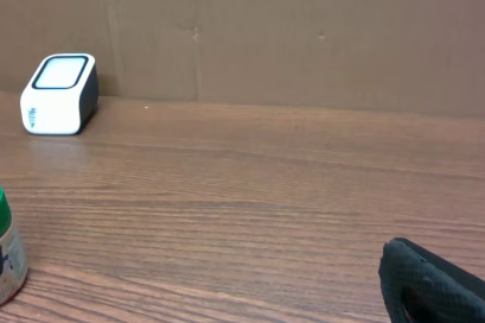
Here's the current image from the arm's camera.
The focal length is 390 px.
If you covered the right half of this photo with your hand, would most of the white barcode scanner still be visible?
Yes

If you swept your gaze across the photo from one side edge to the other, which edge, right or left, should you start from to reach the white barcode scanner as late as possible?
Right

